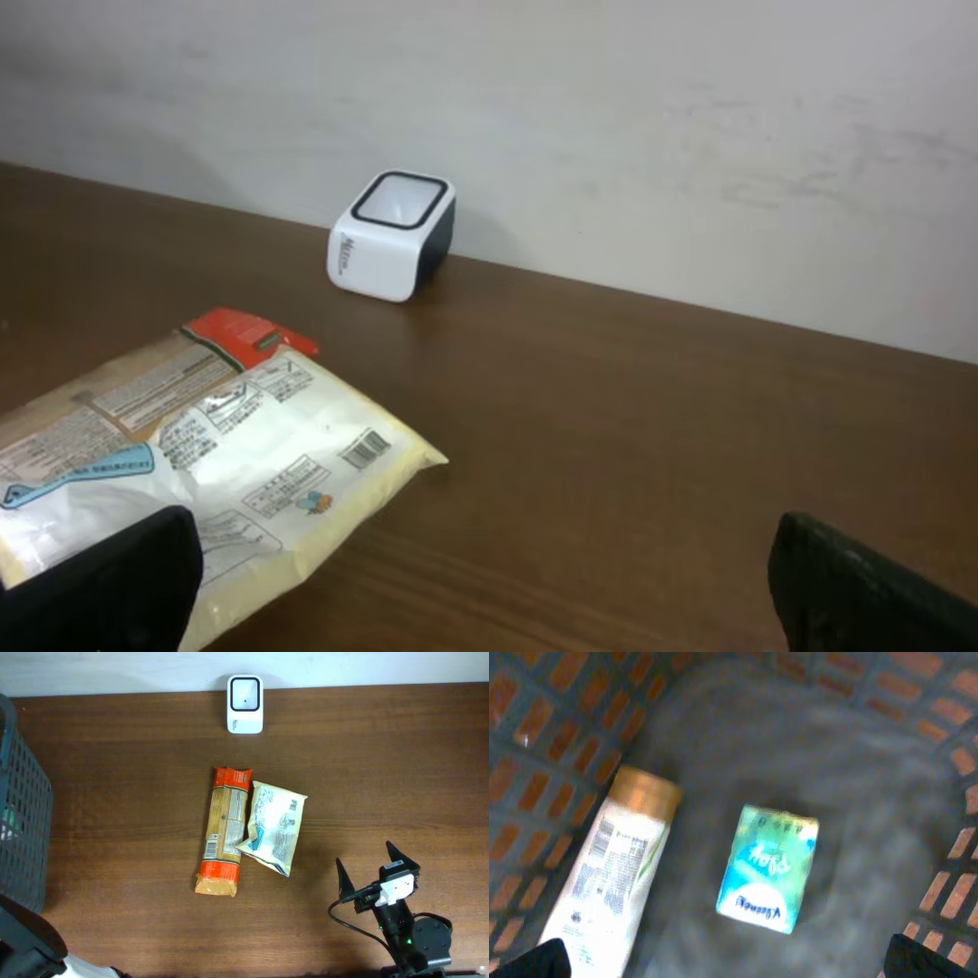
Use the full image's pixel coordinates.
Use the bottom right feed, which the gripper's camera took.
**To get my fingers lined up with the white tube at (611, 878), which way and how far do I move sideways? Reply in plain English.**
81 mm left to line up with the white tube at (611, 878).

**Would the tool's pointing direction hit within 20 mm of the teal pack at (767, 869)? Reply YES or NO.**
NO

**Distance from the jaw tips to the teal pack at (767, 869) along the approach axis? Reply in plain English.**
That'd be 116 mm.

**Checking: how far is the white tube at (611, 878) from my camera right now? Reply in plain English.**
I'd estimate 227 mm.

